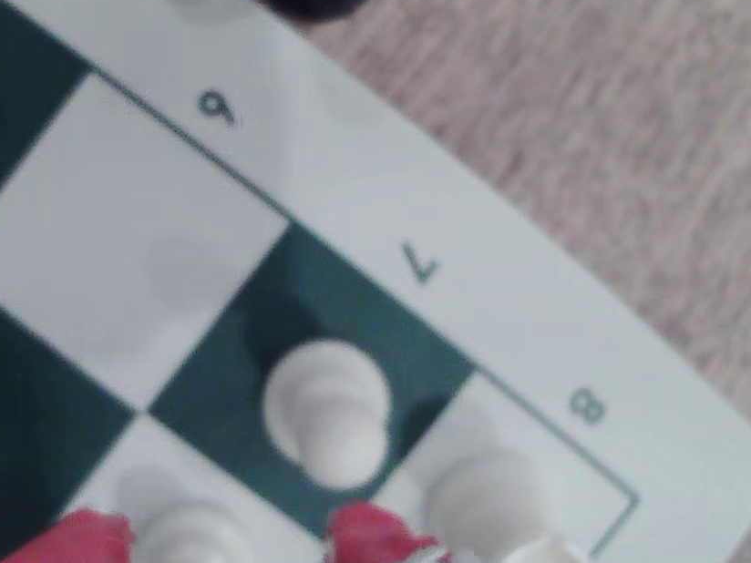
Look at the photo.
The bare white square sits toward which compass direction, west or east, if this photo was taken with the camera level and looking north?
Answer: west
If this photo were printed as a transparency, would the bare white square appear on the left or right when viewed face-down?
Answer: right
